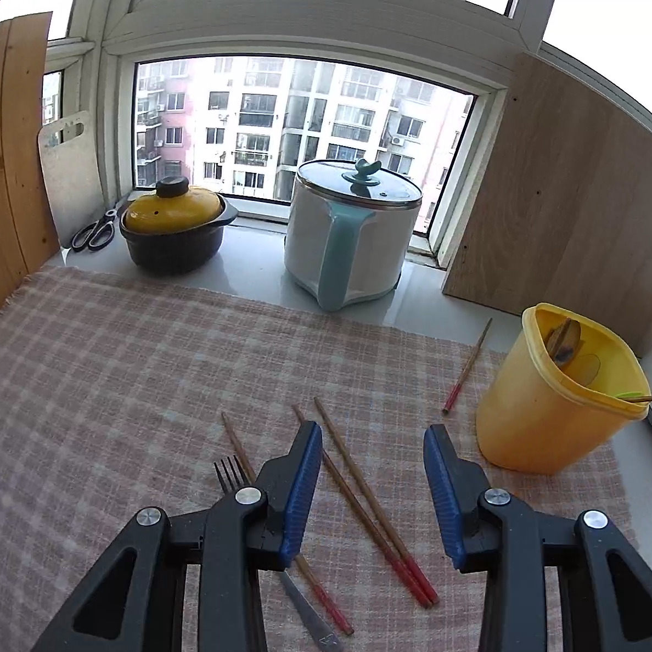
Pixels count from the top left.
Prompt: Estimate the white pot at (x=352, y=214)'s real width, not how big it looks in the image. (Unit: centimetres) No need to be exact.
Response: 16 centimeters

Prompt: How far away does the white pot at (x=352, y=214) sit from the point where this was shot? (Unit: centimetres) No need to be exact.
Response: 34 centimeters

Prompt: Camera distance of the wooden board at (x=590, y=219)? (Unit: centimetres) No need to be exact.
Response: 43 centimeters

